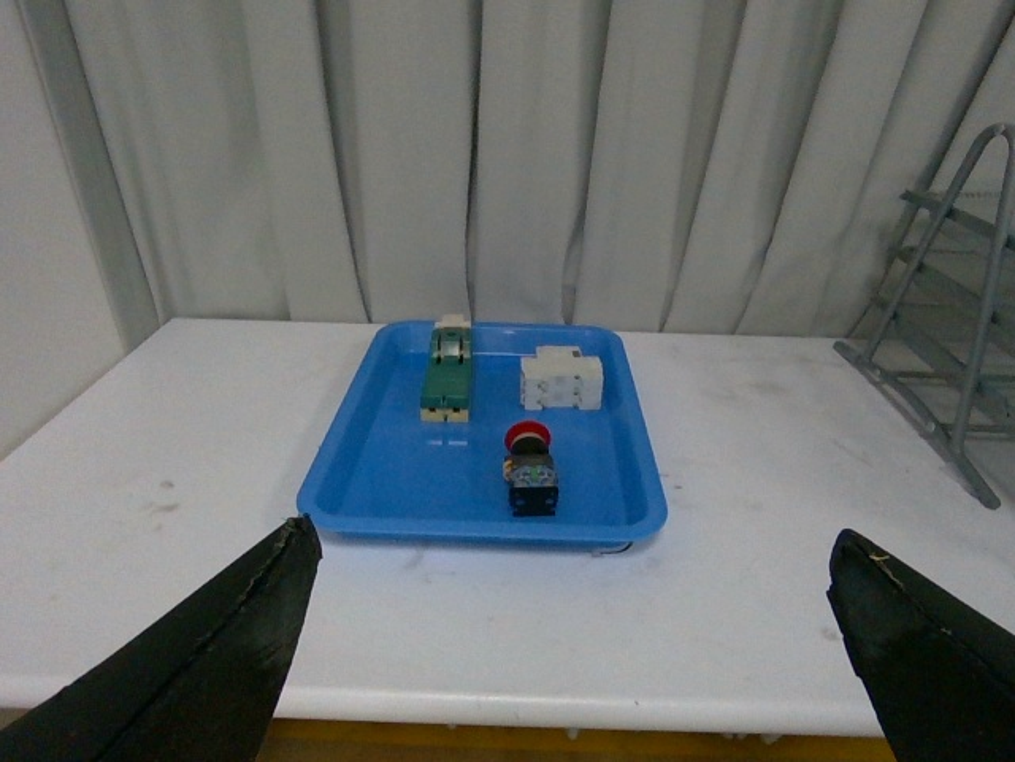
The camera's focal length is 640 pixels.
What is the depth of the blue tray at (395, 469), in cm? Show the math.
Physical size ≈ 26.1 cm
Opposite edges: (331, 424), (650, 442)
Size in the image = sqrt((650 - 331)^2 + (442 - 424)^2) = 320 px
Depth = focal length * physical size / size in the image = 640 * 26.1 / 320 = 52.2 cm
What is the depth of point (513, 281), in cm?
71.4
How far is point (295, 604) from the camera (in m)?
0.092
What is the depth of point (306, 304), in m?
0.741
